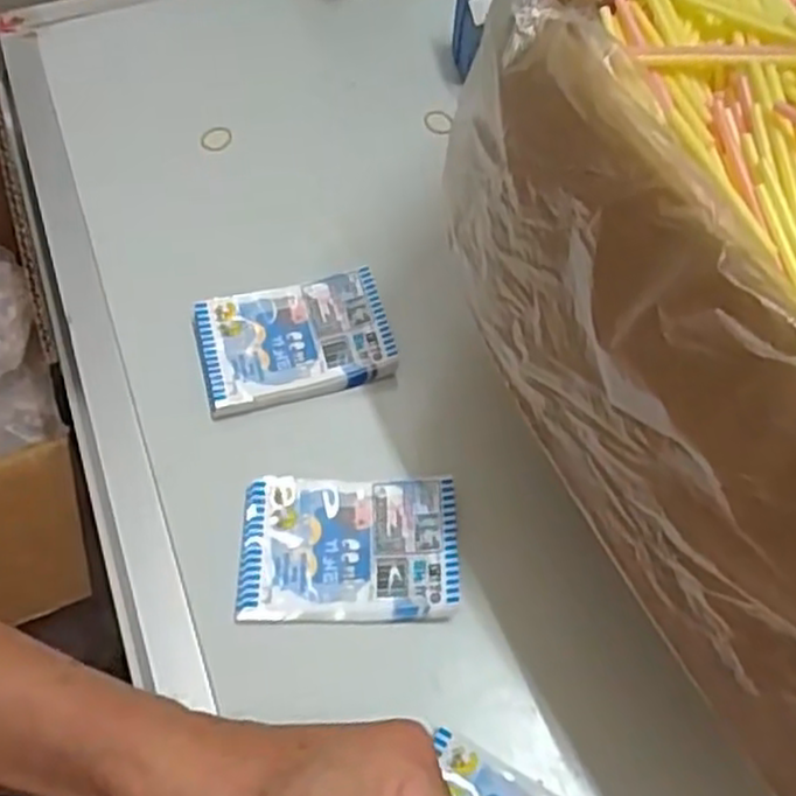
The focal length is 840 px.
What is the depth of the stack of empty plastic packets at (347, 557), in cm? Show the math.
Endpoints: (239, 556), (459, 556)
True span ≈ 11.1 cm
Span in pixels = 459 − 239 = 220 px
Distance = focal length × true span ÷ span in pixels = 840 × 11.1 ÷ 220 = 42.4 cm
